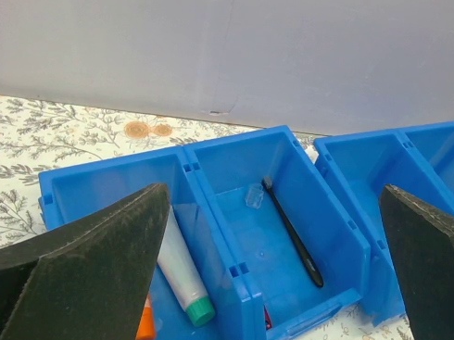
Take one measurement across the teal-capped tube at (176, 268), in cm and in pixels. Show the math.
True size ~ 3.7 cm
Edge pixels: (163, 274), (193, 262)
Size in pixels = sqrt((193 - 163)**2 + (274 - 262)**2) = 32 px
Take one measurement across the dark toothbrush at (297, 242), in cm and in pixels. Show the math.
True size ~ 17.9 cm
Edge pixels: (263, 177), (321, 287)
Size in pixels = sqrt((321 - 263)**2 + (287 - 177)**2) = 124 px
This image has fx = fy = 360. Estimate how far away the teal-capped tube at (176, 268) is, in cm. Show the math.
Distance from the camera = focal length * true size / size in pixels = 360 * 3.7 / 32 = 41.6 cm
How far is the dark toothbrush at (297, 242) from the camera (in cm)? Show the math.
Distance from the camera = focal length * true size / size in pixels = 360 * 17.9 / 124 = 52.0 cm
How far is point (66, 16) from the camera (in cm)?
50.6
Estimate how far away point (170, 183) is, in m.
0.461
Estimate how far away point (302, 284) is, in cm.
47.4
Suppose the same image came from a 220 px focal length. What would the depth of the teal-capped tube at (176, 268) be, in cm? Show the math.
Distance from the camera = focal length * true size / size in pixels = 220 * 3.7 / 32 = 25.4 cm
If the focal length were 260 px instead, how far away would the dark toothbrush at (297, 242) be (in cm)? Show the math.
Distance from the camera = focal length * true size / size in pixels = 260 * 17.9 / 124 = 37.5 cm
